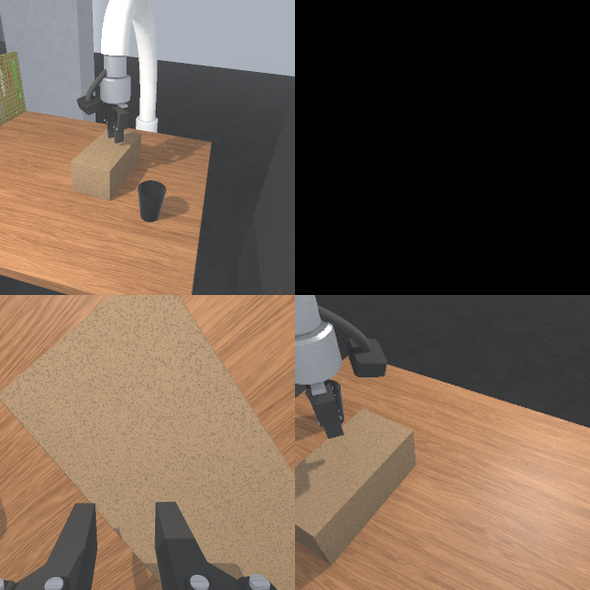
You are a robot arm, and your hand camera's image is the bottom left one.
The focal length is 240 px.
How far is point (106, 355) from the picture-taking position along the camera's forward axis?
12.6cm

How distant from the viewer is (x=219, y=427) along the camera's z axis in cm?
14.1

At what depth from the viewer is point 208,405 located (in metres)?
0.137

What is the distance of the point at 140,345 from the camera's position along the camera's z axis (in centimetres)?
12.6

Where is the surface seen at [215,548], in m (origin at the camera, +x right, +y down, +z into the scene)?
(0.043, 0.068, 0.162)

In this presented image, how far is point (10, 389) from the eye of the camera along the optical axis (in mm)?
127

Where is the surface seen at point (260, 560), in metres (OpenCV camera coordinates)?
(0.072, 0.076, 0.166)

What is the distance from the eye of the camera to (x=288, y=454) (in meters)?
0.253

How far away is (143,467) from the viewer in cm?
14.4

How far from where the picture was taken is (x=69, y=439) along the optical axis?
0.448 ft

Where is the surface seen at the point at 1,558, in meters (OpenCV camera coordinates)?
(-0.168, 0.132, 0.265)

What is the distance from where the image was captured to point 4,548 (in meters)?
0.262

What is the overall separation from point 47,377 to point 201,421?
0.291 feet
